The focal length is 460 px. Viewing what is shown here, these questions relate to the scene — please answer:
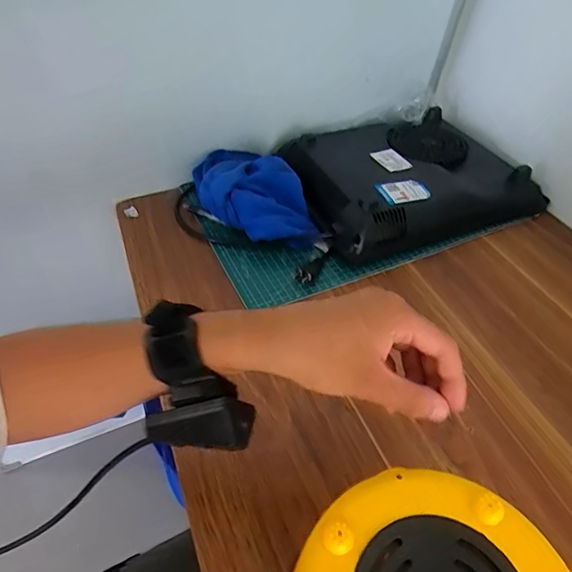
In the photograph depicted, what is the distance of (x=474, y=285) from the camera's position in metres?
0.57

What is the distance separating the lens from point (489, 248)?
616 millimetres

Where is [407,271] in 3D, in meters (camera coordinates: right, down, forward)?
(0.157, -0.018, 0.588)

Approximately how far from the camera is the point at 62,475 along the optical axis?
1228 mm

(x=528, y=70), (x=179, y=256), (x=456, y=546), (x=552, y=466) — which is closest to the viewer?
(x=456, y=546)

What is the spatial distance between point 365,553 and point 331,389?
0.299ft

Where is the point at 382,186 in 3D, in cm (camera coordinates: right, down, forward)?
(13.1, -13.4, 61.6)

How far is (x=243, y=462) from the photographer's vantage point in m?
0.42

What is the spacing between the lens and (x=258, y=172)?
63.2 cm

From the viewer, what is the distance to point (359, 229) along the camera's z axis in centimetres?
57.7

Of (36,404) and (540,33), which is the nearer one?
(36,404)

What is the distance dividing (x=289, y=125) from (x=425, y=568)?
2.169 feet

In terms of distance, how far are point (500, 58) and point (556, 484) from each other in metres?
0.70

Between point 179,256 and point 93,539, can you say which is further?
point 93,539

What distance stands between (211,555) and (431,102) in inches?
30.15

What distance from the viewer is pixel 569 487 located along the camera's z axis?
405 millimetres

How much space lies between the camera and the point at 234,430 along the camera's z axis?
0.929 feet

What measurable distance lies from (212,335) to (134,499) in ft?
3.74

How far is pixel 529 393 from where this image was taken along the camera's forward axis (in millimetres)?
466

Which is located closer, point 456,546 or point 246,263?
point 456,546

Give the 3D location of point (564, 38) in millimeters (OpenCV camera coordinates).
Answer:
(457, -406, 747)

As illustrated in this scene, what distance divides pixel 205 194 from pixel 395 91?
403mm

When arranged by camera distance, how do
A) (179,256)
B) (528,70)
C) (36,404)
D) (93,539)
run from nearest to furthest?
1. (36,404)
2. (179,256)
3. (528,70)
4. (93,539)
